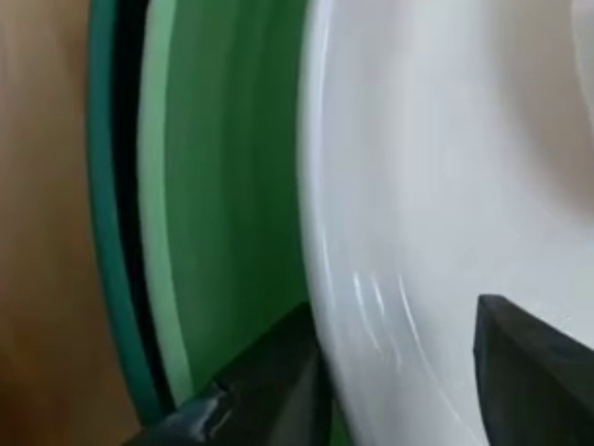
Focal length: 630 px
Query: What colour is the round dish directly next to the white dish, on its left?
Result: The dish directly to the left of the white one is green.
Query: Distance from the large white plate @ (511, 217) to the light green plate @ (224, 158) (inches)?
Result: In the real scene, the light green plate @ (224, 158) and the large white plate @ (511, 217) are separated by 2.5 inches, point to point.
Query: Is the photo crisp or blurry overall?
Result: Somewhat blurry
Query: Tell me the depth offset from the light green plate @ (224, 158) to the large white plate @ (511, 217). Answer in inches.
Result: Subtracting the depth of the light green plate @ (224, 158) from that of the large white plate @ (511, 217) gives 1.4 inches.
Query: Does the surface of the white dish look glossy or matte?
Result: Glossy, with shiny highlights
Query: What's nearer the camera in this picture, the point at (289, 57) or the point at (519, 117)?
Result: Comparing the point at (289, 57) and the point at (519, 117), the smaller distance from the camera belongs to the point at (289, 57).
